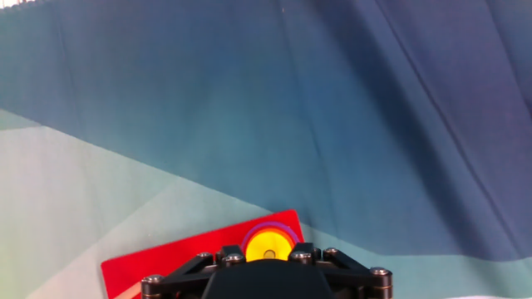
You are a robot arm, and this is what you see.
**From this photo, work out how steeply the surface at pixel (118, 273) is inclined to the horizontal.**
0°

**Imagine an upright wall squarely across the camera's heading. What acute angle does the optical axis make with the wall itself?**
5°

